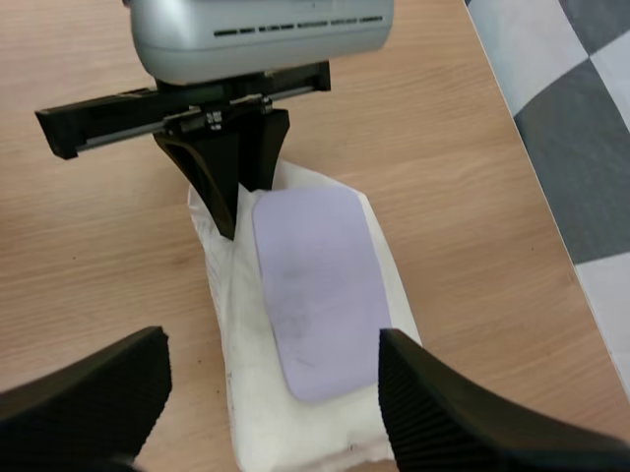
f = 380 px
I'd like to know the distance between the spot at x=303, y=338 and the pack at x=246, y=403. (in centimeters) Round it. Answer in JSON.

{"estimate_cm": 4}

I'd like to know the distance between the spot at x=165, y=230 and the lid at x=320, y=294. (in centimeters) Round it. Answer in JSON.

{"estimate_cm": 13}

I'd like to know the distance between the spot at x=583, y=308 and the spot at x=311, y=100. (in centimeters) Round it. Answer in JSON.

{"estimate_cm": 30}

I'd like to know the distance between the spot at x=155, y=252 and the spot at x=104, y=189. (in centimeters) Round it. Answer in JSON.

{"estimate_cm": 6}

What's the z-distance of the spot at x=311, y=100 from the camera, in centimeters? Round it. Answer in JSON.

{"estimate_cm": 33}

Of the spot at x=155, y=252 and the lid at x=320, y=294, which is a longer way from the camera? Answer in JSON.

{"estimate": "spot at x=155, y=252"}

